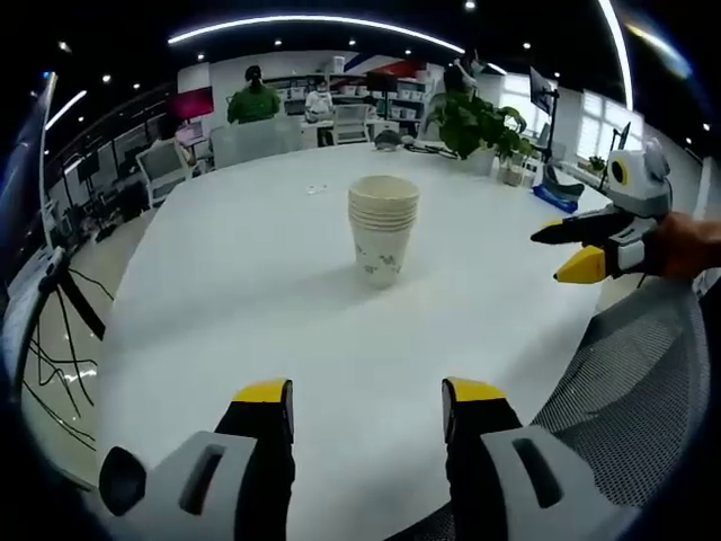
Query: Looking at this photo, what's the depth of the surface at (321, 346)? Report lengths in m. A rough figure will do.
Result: Approximately 0.22 m.
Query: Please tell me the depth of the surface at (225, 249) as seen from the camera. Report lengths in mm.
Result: Approximately 353 mm.
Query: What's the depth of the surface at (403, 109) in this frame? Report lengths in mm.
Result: Approximately 4637 mm.
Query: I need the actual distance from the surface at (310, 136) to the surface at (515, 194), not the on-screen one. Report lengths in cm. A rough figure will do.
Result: Approximately 255 cm.
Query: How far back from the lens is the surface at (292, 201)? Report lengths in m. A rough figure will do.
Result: Approximately 0.50 m.
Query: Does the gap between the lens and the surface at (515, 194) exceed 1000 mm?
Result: Nope.
